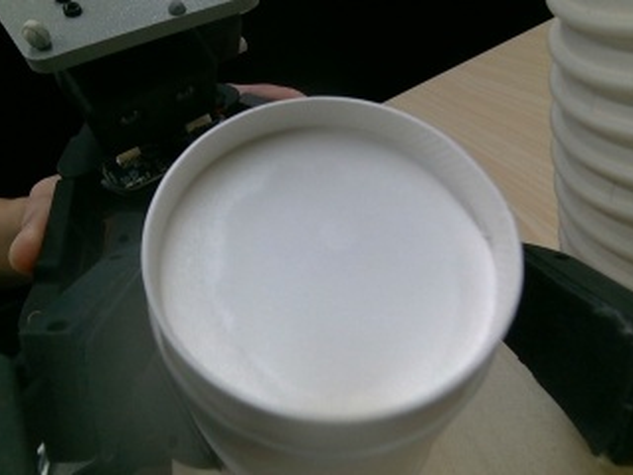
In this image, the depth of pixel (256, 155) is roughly 9.5 cm.
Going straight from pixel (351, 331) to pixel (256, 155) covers 4.4 cm.
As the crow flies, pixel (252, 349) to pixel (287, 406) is 1.2 cm.
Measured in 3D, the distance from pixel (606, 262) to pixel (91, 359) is 13.7 cm.
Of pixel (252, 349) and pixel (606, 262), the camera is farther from pixel (606, 262).
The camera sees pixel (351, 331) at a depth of 7.9 cm.
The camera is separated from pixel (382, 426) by 7.1 cm.
